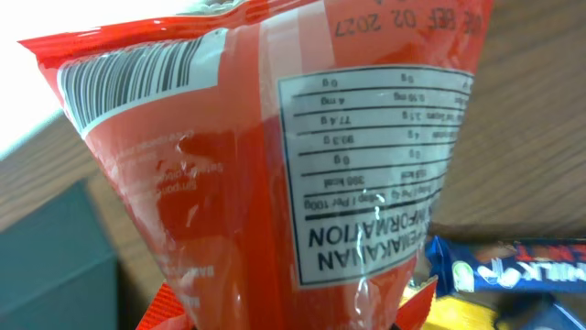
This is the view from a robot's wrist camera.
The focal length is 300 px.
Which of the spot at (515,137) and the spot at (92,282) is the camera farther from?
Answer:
The spot at (92,282).
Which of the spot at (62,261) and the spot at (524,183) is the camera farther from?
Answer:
The spot at (62,261).
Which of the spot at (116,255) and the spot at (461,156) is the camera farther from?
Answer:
The spot at (116,255).
